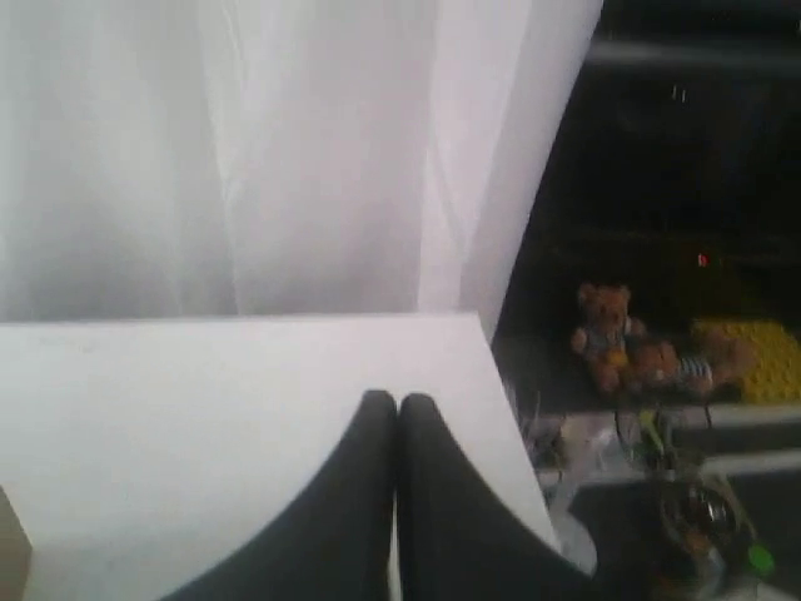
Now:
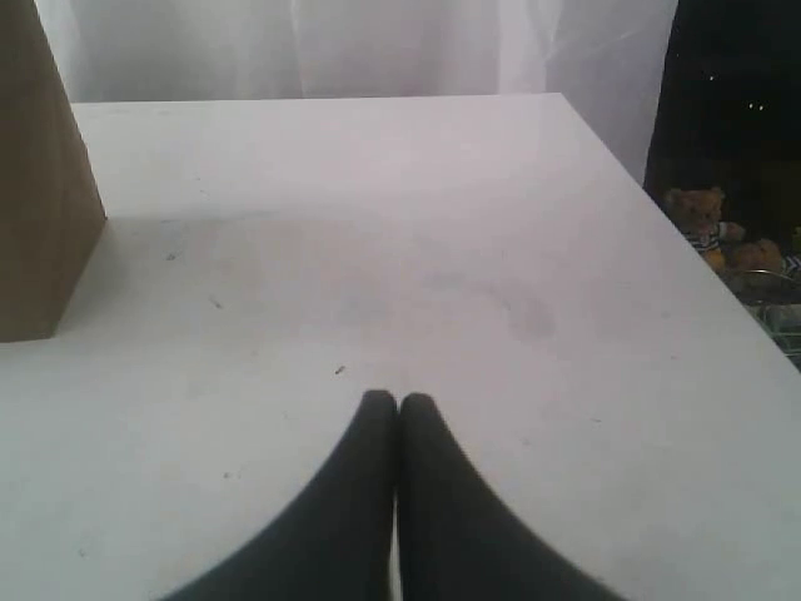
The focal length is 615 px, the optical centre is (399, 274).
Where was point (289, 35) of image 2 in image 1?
[220, 248]
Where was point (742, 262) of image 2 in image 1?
[643, 364]
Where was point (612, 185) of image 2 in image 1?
[507, 472]
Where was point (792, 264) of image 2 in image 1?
[687, 368]
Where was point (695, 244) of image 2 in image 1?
[603, 340]
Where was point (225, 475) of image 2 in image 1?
out of view
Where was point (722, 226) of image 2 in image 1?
[627, 322]
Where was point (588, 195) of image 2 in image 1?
hidden
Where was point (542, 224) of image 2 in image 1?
hidden
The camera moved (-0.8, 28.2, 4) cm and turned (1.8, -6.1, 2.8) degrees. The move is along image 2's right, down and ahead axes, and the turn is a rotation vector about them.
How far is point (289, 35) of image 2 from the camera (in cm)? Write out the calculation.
Match in image 1: (220, 248)
Lens distortion: small
With the camera's turn undone = (220, 248) rotated by (-1.8, 6.1, -2.8) degrees = (289, 275)
Parallax in y = 275 - 35 = 240 px
Pixels from centre = 275 - 274 = 1 px
Depth = (focal length × move down - pixels from centre × move ahead) / parallax = (615 × 28.2 - 1 × 4) / 240 = (17343 - 4) / 240 = 17339 / 240 = 72.2 cm
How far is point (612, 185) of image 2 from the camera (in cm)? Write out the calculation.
Match in image 1: (507, 472)
Lens distortion: small
With the camera's turn undone = (507, 472) rotated by (-1.8, 6.1, -2.8) degrees = (588, 492)
Parallax in y = 492 - 185 = 307 px
Pixels from centre = 492 - 274 = 218 px
Depth = (focal length × move down - pixels from centre × move ahead) / parallax = (615 × 28.2 - 218 × 4) / 307 = (17343 - 872) / 307 = 16471 / 307 = 53.7 cm
